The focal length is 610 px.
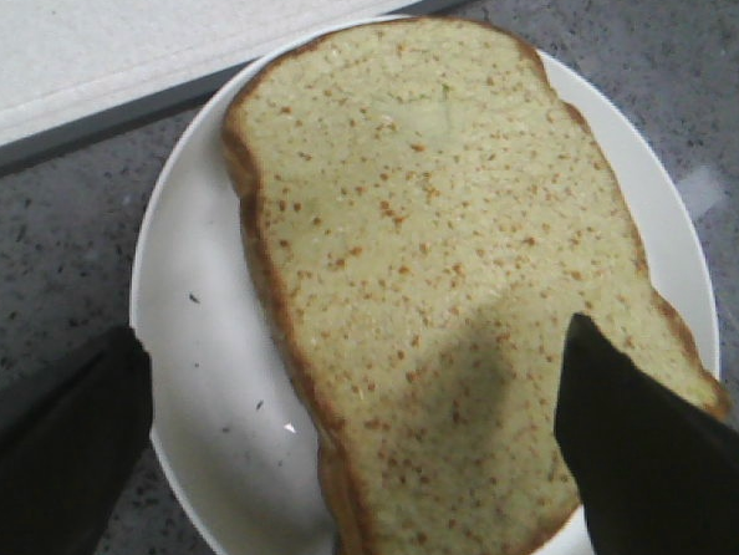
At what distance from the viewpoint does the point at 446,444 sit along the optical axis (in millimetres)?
149

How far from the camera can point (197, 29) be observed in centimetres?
18.1

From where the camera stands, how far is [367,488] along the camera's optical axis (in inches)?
5.66

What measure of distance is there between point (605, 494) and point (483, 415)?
61mm

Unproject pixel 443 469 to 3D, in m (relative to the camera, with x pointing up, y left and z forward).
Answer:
(-0.046, -0.018, 0.148)

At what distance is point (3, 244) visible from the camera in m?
0.161

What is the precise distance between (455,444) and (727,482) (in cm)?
8.5

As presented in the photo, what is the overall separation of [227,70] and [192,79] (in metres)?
0.011

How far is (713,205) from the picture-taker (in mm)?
238

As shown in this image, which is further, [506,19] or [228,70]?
[506,19]

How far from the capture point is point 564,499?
15.5 centimetres

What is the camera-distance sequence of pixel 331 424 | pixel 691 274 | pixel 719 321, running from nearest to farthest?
pixel 331 424
pixel 691 274
pixel 719 321

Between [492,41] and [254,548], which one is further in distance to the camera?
[492,41]

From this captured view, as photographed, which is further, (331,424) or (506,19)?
(506,19)

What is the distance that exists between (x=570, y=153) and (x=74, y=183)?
13.9cm

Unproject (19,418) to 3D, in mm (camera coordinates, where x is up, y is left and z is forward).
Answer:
(-17, 41, 74)

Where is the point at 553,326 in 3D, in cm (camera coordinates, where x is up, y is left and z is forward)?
(-1.3, -4.8, 16.1)

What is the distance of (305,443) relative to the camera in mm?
170

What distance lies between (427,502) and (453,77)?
10.9cm

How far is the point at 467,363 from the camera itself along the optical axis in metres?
0.152

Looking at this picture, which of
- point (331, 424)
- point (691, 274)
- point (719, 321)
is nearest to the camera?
point (331, 424)

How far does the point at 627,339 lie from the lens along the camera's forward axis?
6.59 inches

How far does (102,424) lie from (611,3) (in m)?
0.244
